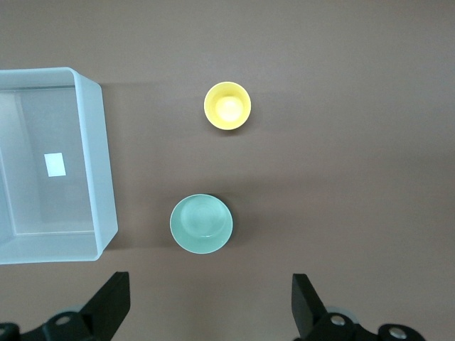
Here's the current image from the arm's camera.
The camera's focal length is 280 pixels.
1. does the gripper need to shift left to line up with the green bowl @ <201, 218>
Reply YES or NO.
YES
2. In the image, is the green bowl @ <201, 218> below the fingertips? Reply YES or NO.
NO.
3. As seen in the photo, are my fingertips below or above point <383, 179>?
In the photo, the fingertips are below point <383, 179>.
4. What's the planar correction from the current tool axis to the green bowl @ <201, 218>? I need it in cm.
It's 4.9 cm to the left and 6.7 cm down in the gripper's frame.
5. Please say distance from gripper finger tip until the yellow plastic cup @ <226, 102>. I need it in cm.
My estimate: 41.2 cm.
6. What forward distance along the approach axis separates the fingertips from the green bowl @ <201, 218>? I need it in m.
0.405 m.
